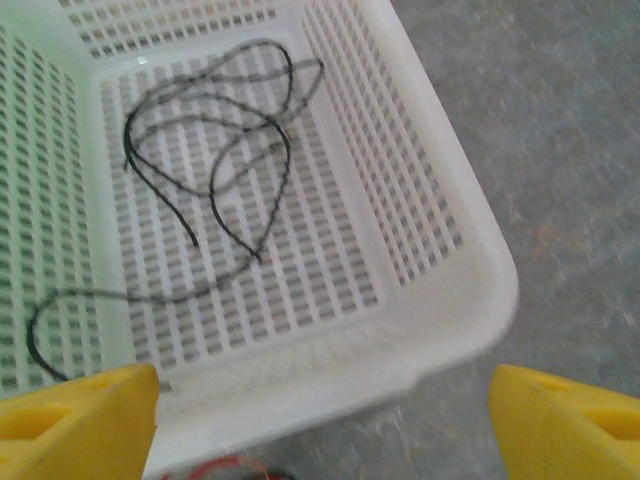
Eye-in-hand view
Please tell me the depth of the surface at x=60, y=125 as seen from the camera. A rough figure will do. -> Approx. 29 centimetres.
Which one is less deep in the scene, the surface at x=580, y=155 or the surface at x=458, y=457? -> The surface at x=458, y=457.
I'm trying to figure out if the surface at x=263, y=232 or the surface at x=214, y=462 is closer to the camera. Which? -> The surface at x=214, y=462.
